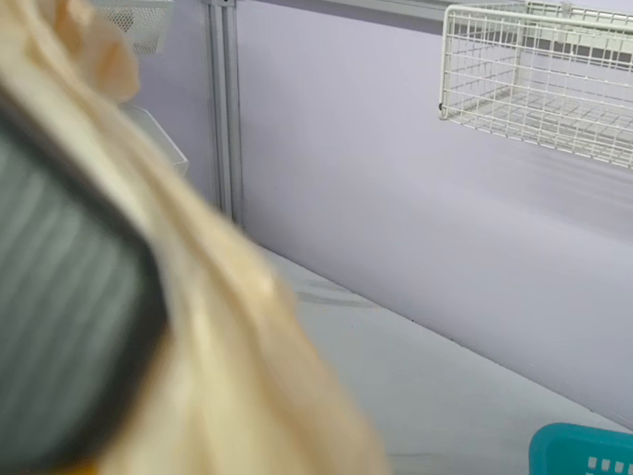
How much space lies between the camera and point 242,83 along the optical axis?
31.54 inches

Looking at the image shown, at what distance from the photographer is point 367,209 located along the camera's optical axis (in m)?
0.687

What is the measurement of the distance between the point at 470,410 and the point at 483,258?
0.167 m

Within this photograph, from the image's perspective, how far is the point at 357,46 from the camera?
2.021 feet

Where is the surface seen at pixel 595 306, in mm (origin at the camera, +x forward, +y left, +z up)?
(485, -310, -74)

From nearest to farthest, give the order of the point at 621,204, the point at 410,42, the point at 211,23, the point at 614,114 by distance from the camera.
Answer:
1. the point at 614,114
2. the point at 621,204
3. the point at 410,42
4. the point at 211,23

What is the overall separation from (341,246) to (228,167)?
0.242 metres

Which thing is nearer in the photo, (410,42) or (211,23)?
(410,42)

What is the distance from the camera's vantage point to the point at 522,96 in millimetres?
450

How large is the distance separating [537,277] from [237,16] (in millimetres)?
566

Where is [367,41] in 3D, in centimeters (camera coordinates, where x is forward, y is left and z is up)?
(60.4, -6.7, 23.4)

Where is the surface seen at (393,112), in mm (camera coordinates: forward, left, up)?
(607, -101, 151)

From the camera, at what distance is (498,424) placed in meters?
0.499

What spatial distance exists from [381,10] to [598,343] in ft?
1.440

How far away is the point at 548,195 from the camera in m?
0.487

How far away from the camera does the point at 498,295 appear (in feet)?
1.876

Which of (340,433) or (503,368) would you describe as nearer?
(340,433)

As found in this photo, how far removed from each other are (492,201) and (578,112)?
0.150m

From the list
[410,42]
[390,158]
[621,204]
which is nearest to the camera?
[621,204]

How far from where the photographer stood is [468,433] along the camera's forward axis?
496 millimetres

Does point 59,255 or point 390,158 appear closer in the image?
point 59,255

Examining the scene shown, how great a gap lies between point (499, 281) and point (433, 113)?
211 mm

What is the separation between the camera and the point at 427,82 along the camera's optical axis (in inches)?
21.90
